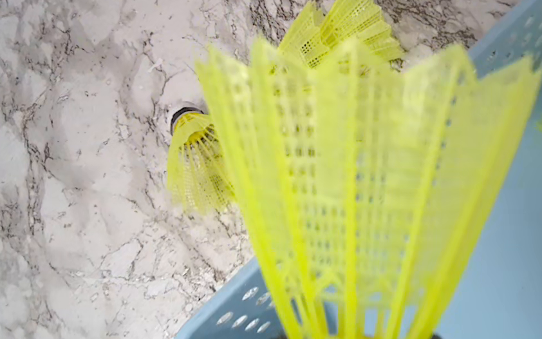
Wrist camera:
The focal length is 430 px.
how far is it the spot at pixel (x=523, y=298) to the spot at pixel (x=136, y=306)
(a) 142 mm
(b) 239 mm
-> b
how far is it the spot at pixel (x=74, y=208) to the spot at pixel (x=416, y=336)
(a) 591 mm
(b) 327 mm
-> b
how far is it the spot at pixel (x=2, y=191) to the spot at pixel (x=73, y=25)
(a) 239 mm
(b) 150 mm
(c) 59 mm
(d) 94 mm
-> b
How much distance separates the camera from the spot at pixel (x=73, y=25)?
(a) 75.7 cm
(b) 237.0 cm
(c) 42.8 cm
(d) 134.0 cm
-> c
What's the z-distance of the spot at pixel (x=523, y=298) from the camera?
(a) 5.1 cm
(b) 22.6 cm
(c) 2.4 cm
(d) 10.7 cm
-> b
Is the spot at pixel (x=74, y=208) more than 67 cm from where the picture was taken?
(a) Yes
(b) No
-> b
